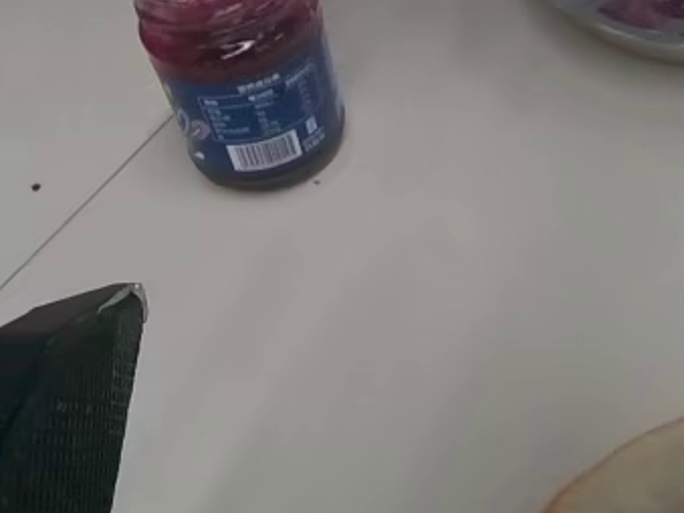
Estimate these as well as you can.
**Question:** the depth at pixel (x=150, y=1)?
a) 23 cm
b) 39 cm
**Answer:** a) 23 cm

**Question:** In three-dimensional space, how far apart are pixel (x=277, y=23) and pixel (x=196, y=192)?
a) 8 cm
b) 14 cm
**Answer:** a) 8 cm

**Question:** Next, the distance between pixel (x=1, y=419) and pixel (x=150, y=1).
a) 18 cm
b) 33 cm
c) 10 cm
d) 6 cm
**Answer:** a) 18 cm

**Question:** What depth would a depth sensor at the camera report for pixel (x=672, y=110)?
a) 58 cm
b) 40 cm
c) 27 cm
d) 18 cm
**Answer:** c) 27 cm

**Question:** What's the distance from my viewpoint to pixel (x=196, y=192)?
a) 18 cm
b) 11 cm
c) 28 cm
**Answer:** c) 28 cm

